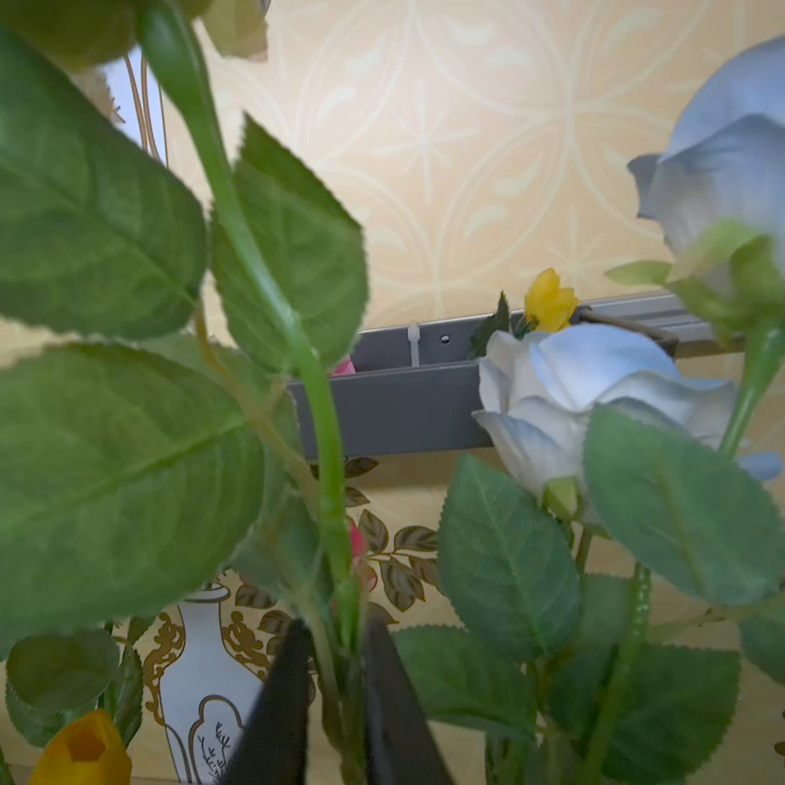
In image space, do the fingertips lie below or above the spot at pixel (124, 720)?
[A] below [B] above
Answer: B
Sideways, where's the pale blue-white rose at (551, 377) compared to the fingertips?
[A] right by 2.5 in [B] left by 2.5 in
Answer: A
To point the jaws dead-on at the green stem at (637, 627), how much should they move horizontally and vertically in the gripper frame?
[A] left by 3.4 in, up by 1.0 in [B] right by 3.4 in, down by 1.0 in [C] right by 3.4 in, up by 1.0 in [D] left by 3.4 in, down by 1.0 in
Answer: B
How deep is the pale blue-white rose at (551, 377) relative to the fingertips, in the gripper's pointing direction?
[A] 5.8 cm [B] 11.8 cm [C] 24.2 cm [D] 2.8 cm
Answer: A
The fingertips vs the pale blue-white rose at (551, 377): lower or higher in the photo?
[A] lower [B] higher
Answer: A
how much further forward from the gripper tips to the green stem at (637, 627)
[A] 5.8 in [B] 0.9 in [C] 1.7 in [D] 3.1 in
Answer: B
